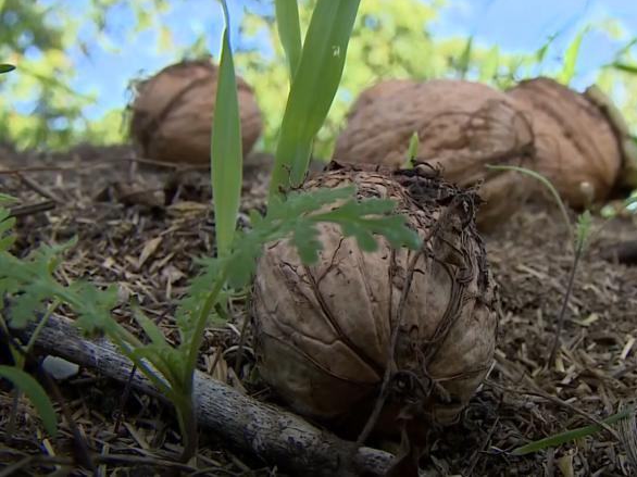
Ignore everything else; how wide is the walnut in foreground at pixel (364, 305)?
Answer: roughly 3.7 cm
